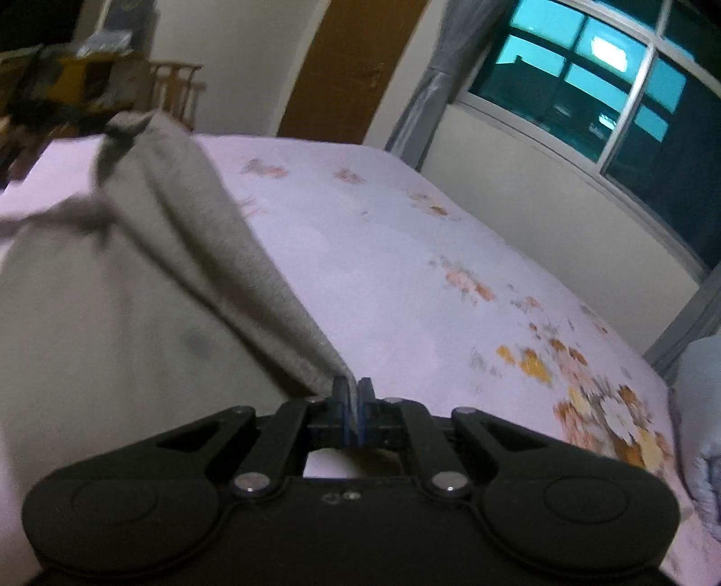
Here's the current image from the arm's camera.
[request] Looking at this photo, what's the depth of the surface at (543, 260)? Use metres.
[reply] ~1.393 m
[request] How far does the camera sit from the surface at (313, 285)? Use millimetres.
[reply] ~442 mm
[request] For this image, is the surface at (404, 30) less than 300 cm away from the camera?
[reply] Yes
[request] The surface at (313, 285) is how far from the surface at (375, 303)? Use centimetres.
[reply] ~8.9 cm
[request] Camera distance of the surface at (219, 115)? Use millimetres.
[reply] ~1928 mm
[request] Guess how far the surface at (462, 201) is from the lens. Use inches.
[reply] ~62.2 in
